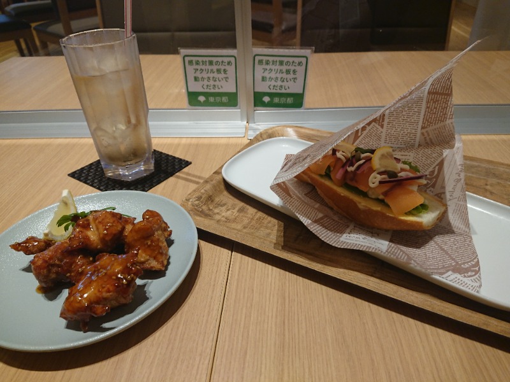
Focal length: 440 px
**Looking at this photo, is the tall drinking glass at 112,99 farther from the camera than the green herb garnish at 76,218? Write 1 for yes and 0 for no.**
1

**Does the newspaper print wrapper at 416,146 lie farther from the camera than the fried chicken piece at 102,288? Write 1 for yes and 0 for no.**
1

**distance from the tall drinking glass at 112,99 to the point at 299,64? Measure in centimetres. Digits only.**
21.6

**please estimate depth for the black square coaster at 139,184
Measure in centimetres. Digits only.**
46.4

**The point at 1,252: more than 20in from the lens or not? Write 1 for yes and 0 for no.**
0

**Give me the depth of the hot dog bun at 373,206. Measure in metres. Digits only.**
0.386

